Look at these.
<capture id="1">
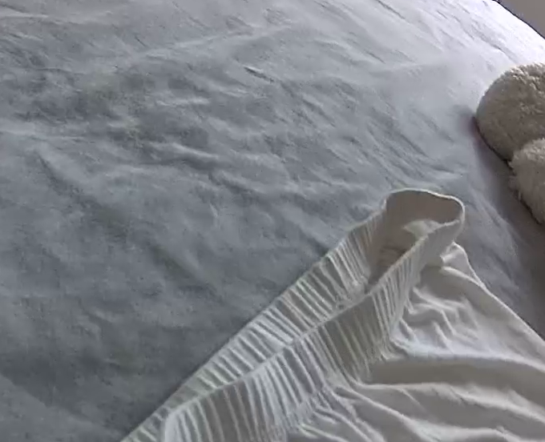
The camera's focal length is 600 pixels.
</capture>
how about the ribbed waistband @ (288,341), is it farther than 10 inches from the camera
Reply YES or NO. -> NO
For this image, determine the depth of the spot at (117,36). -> 13.8 inches
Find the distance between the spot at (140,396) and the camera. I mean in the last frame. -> 7.1 inches
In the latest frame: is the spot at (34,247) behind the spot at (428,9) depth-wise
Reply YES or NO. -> NO
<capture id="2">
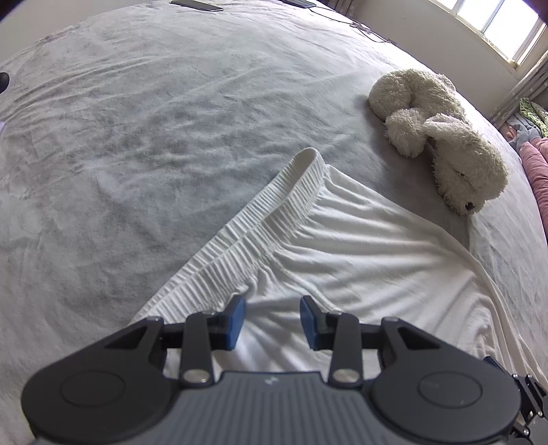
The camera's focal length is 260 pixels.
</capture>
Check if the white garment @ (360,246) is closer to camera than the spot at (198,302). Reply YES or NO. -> NO
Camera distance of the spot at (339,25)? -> 28.3 inches
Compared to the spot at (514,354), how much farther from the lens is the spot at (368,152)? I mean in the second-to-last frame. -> 3.7 inches
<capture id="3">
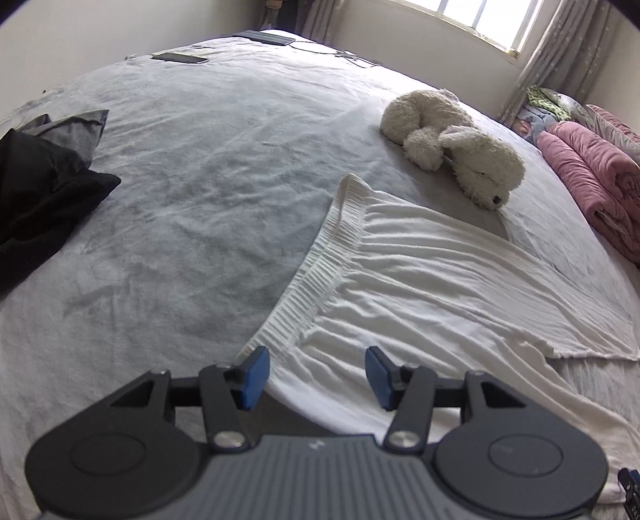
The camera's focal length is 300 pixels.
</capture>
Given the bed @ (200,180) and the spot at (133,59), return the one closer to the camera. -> the bed @ (200,180)
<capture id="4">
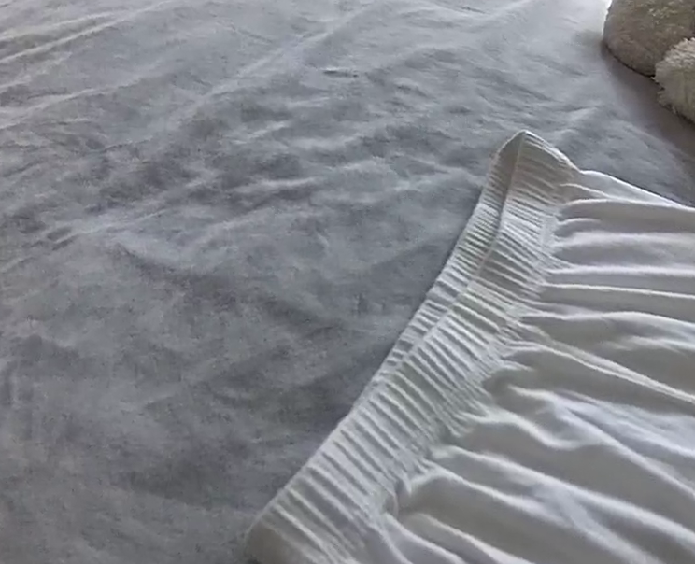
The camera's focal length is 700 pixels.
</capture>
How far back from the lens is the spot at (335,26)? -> 17.4 inches
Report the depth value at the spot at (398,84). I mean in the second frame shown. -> 12.7 inches
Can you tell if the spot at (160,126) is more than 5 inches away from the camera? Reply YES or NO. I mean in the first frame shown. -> YES
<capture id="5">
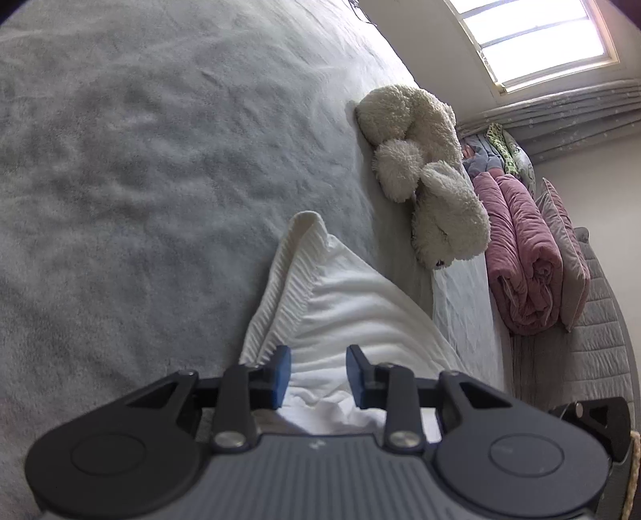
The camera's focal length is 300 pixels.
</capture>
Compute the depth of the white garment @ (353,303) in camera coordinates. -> 8.2 inches
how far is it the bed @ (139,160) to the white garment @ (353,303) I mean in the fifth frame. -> 6.4 inches
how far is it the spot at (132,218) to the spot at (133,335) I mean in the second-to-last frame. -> 2.7 inches
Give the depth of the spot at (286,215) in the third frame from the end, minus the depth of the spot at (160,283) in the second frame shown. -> 4.5 inches
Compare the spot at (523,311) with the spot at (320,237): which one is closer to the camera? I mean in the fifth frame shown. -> the spot at (320,237)
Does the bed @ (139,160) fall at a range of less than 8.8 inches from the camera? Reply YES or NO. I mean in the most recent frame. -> YES
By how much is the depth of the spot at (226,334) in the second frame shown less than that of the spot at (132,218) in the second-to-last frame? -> 7.2 inches
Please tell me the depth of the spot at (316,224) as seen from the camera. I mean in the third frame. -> 10.7 inches
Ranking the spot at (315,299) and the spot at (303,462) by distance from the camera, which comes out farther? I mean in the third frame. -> the spot at (315,299)
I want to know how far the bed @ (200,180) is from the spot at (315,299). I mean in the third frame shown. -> 7.1 inches
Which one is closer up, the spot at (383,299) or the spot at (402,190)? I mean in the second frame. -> the spot at (383,299)
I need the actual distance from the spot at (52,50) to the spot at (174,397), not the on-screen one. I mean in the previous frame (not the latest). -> 11.4 inches
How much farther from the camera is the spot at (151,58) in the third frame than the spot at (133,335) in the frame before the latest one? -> 13.6 inches
